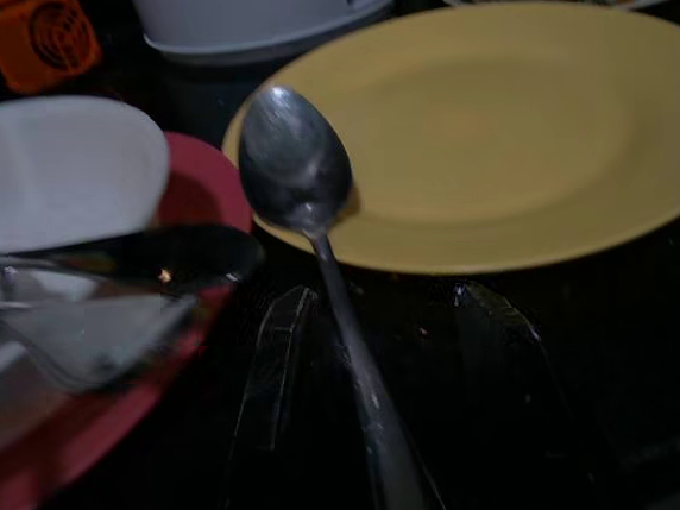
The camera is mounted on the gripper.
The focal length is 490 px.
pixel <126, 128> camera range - 17cm.
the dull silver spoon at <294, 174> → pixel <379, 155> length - 6cm.
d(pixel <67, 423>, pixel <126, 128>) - 10cm.
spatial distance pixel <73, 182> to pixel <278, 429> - 17cm.
